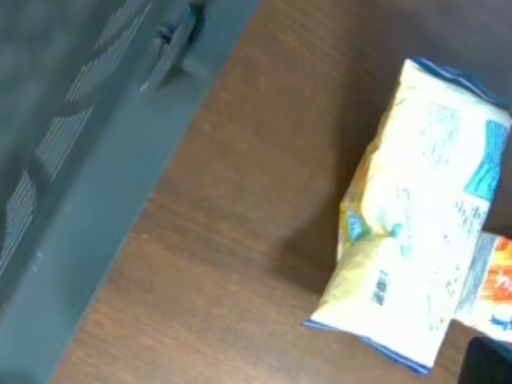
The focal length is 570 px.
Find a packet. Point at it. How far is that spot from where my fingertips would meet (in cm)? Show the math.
Where the fingertips would meet: pixel (178, 372), depth ≈ 9.5 cm
Packet: pixel (415, 206), depth ≈ 41.6 cm
Forward = object depth - fingertip depth = 41.6 - 9.5 = 32.1 cm
Right of the fingertips ≈ 17.0 cm
Down from the fingertips ≈ -0.8 cm
Straight-line distance = sqrt(forward^2 + right^2 + down^2) = sqrt(32.1^2 + 17.0^2 + (-0.8)^2) = 36.3 cm
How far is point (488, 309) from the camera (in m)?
0.435
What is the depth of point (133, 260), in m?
0.407
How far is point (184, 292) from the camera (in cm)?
41.6
